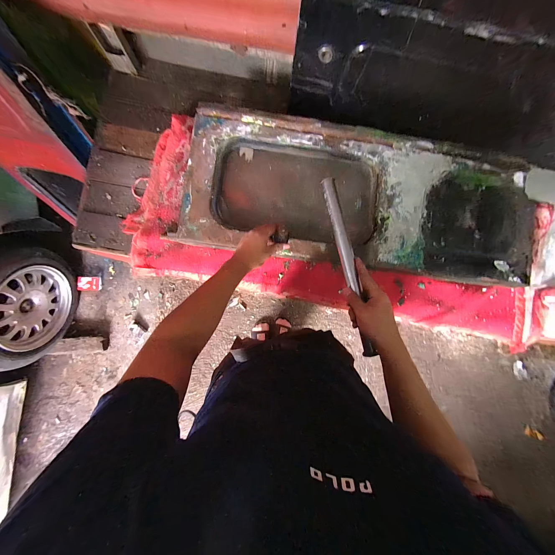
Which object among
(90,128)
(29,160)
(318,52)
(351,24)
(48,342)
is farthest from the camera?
(48,342)

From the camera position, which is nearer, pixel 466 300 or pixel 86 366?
pixel 466 300

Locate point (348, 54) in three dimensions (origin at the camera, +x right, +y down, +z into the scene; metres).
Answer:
(0.161, -0.507, 0.540)

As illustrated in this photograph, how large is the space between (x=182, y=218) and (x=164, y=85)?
466 mm

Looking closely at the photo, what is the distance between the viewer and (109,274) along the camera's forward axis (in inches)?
55.48

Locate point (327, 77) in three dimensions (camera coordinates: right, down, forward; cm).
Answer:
(12.6, -49.8, 59.3)

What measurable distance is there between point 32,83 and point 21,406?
1391 mm

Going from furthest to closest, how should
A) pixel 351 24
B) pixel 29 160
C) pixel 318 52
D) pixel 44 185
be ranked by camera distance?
pixel 44 185, pixel 29 160, pixel 318 52, pixel 351 24

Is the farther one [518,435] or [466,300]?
[518,435]

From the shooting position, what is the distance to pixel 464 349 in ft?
4.553

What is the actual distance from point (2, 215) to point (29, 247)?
0.152 meters

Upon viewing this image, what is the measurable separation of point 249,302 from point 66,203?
0.922 meters

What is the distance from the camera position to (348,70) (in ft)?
1.873

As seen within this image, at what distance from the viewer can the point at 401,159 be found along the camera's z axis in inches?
26.81

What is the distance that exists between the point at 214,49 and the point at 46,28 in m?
0.526

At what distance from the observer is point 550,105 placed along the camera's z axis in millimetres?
597

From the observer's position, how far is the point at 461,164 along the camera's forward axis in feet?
2.268

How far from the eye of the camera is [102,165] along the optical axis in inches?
27.75

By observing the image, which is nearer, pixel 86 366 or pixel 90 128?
pixel 90 128

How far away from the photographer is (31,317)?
111.8cm

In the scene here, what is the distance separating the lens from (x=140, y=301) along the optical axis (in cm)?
138.6

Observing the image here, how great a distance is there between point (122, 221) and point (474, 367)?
1.899 m

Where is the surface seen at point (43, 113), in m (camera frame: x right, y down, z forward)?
(-0.609, -0.425, 0.617)
